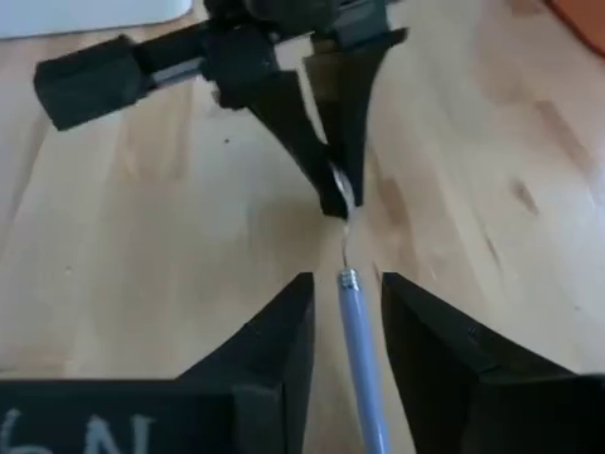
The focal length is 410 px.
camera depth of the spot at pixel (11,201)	221 mm
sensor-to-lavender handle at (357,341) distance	150 mm
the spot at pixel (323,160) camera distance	178 mm
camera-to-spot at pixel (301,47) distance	288 mm
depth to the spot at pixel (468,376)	61 mm
